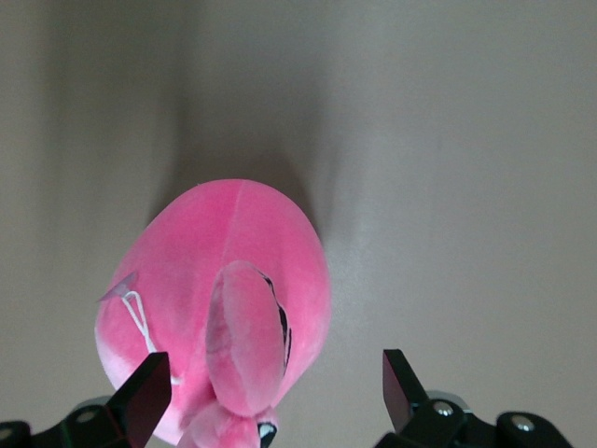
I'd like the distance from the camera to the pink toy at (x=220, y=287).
14.6 cm
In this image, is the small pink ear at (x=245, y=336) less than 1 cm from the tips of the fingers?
no
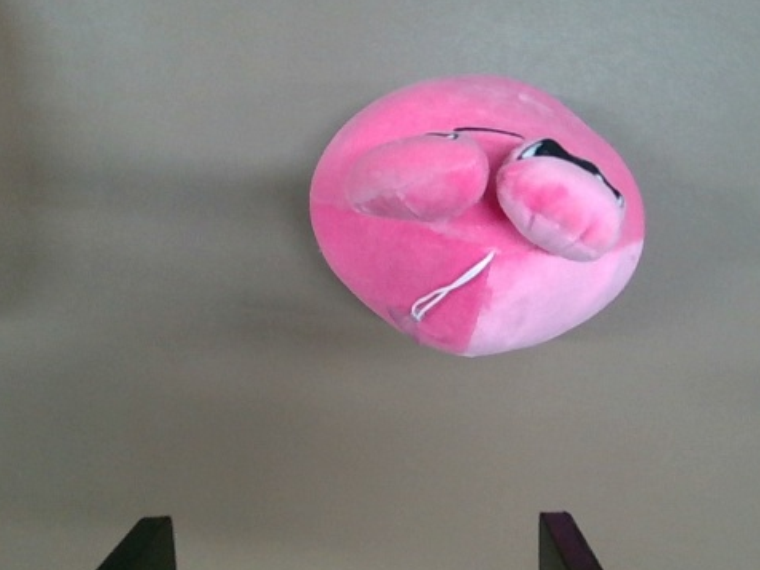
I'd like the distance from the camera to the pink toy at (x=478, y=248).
27.5 cm
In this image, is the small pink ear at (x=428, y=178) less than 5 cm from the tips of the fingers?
no
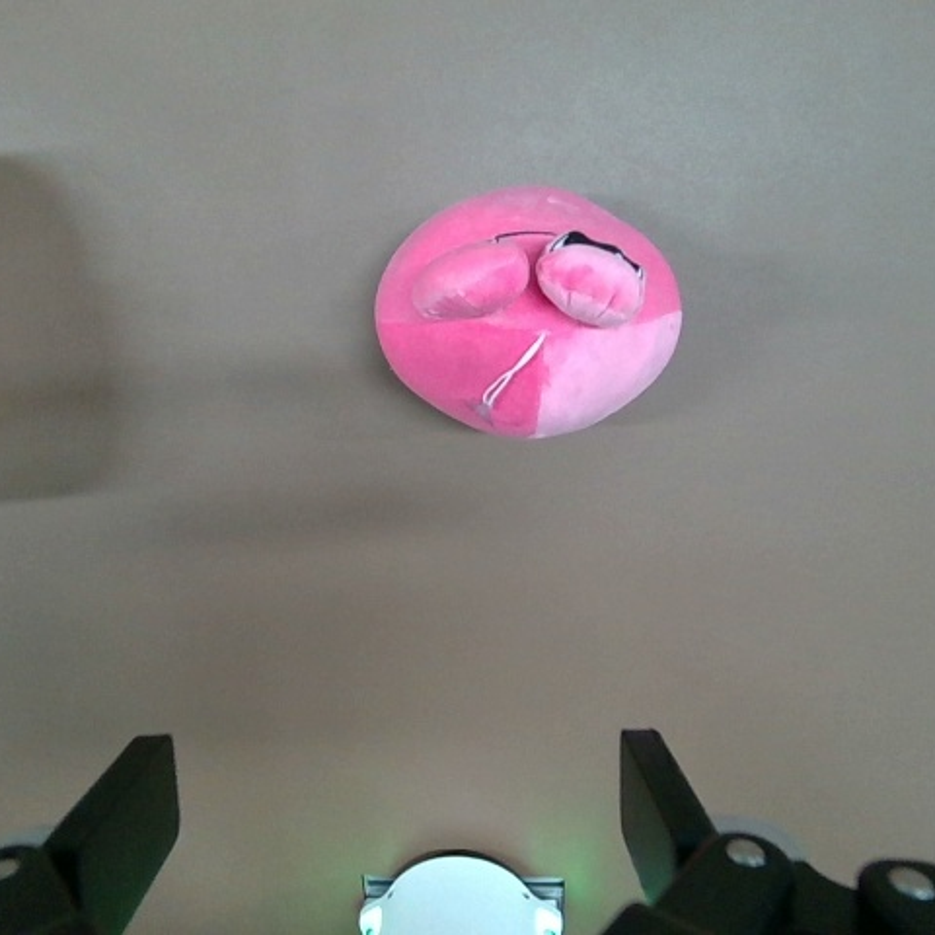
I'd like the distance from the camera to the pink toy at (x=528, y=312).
39.3 cm
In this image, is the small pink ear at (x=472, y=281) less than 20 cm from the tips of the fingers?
no
